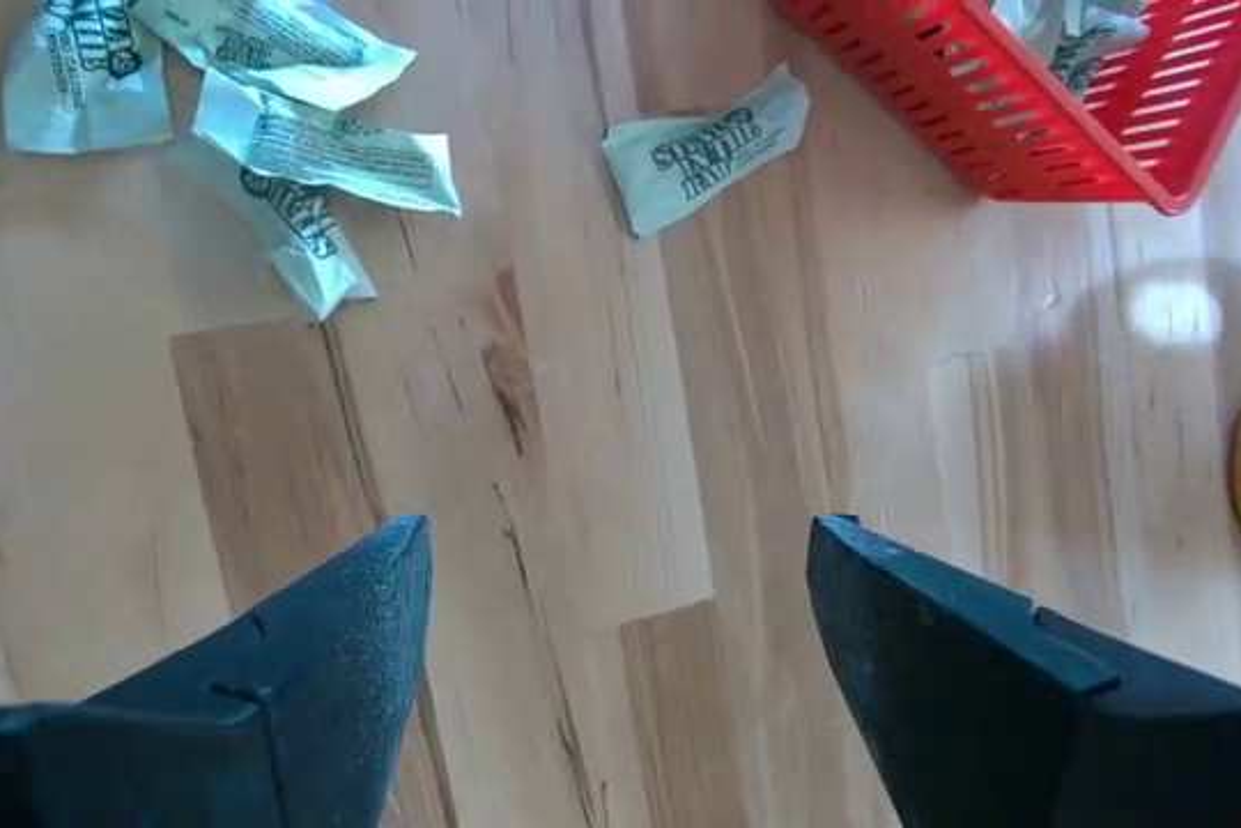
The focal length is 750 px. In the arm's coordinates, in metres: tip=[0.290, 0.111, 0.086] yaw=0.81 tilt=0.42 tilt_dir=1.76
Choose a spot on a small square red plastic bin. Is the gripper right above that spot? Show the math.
Small square red plastic bin: pixel (1035, 146)
Going straight down, the gripper lands at: (508, 476)
Error right in the image ≈ 0.141 m
Error up in the image ≈ 0.091 m
Image right, in the arm's axes = (cos(yaw), sin(yaw)) = (cos(0.81), sin(0.81)) = (0.689, 0.724)
Image up, in the arm's axes = (-sin(yaw), cos(yaw)) = (-0.724, 0.689)
Move = error right · image right + error up · image up = 0.141 · (0.689, 0.724) + 0.091 · (-0.724, 0.689) = (0.031, 0.165) m
Goal = tip + move = (0.290, 0.111) + (0.031, 0.165) = (0.321, 0.276) m
Distance to move = √(0.031² + 0.165²) = 0.168 m
Lined up (within 0.02 m)? 0.168 ≥ 0.02, so no
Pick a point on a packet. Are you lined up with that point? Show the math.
Packet: pixel (309, 146)
Going straight down, the gripper lands at: (508, 476)
Error right in the image ≈ -0.051 m
Error up in the image ≈ 0.080 m
Image right, in the arm's axes = (cos(yaw), sin(yaw)) = (cos(0.81), sin(0.81)) = (0.689, 0.724)
Image up, in the arm's axes = (-sin(yaw), cos(yaw)) = (-0.724, 0.689)
Move = error right · image right + error up · image up = -0.051 · (0.689, 0.724) + 0.080 · (-0.724, 0.689) = (-0.093, 0.018) m
Goal = tip + move = (0.290, 0.111) + (-0.093, 0.018) = (0.197, 0.129) m
Distance to move = √((-0.093)² + 0.018²) = 0.095 m
Lined up (within 0.02 m)? 0.095 ≥ 0.02, so no
